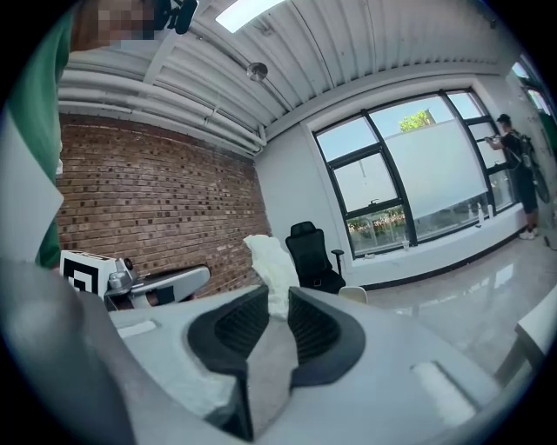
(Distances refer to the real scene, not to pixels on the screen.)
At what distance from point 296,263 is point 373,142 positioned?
2.117 m

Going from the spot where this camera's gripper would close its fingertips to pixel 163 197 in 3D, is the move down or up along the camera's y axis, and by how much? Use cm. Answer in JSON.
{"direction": "up", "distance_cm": 28.2}

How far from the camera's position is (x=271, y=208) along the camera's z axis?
2.218m

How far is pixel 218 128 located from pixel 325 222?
188.4cm

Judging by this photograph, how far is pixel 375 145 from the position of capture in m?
1.518

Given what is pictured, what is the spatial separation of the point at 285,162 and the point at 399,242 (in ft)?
7.027

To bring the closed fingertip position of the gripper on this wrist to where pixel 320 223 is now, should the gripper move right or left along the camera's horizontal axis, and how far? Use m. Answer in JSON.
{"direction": "right", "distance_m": 0.567}

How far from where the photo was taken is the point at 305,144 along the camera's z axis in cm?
182.7

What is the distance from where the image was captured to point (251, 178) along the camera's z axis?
215.9 centimetres

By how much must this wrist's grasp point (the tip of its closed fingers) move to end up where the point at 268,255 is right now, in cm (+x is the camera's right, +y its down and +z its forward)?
(-0.4, -2.4, 0.5)

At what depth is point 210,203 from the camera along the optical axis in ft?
4.578

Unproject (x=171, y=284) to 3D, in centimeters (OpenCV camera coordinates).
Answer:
(-13.3, 7.6, 12.5)

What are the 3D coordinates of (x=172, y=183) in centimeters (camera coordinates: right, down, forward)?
(-107.4, -38.5, 106.3)

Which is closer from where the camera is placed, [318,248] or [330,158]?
[318,248]

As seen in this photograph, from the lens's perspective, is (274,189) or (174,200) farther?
(274,189)

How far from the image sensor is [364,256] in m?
1.748

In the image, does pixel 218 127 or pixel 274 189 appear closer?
pixel 218 127

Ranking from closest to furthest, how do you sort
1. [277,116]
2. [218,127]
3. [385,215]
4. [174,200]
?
[174,200] < [218,127] < [385,215] < [277,116]

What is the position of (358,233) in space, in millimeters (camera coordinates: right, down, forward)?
(1175, 167, 1827)

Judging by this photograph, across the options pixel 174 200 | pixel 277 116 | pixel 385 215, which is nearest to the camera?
pixel 174 200

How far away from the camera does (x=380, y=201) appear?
63.32 inches

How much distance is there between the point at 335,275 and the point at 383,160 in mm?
1756

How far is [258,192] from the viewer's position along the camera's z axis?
2.215 m

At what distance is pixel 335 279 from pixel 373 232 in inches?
39.87

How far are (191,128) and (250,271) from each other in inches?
76.72

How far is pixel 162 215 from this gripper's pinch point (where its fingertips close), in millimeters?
1341

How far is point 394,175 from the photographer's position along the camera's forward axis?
1.425 meters
